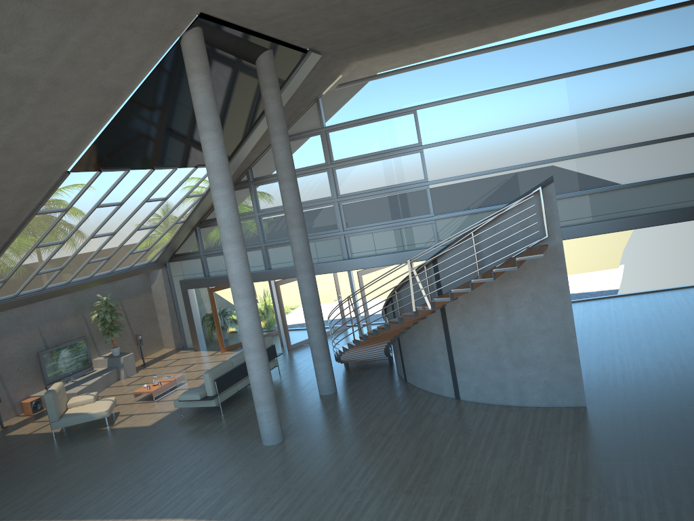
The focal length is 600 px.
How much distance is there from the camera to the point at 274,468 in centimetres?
926

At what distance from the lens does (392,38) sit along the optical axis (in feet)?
43.4

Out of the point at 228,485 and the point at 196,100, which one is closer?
the point at 228,485

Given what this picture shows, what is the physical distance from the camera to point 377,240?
1563cm

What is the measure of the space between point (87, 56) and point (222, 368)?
6601 millimetres

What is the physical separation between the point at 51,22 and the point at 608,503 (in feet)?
28.9

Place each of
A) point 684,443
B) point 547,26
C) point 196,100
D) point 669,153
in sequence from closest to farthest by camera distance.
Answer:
point 684,443 < point 196,100 < point 669,153 < point 547,26

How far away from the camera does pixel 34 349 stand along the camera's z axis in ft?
51.6

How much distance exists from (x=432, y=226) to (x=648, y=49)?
20.3ft

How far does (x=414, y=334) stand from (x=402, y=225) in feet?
14.9

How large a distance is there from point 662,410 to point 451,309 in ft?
11.5

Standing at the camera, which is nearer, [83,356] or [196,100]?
[196,100]

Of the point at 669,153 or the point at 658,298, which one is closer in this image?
the point at 669,153

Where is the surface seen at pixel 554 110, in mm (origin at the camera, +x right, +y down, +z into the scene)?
(4842, -3484, 14010)

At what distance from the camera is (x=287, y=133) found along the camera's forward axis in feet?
39.0

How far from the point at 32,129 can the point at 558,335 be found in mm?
8712

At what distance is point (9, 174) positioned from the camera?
983 centimetres

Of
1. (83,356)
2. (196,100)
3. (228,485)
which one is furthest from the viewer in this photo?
(83,356)

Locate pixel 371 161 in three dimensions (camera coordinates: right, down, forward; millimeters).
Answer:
(630, -2531, 15319)

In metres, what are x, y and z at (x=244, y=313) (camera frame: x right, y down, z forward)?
(-1.70, 0.87, 9.95)

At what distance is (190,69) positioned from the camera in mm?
9555

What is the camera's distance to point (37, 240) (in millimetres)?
12380

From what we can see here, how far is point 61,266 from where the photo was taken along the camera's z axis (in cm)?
1434
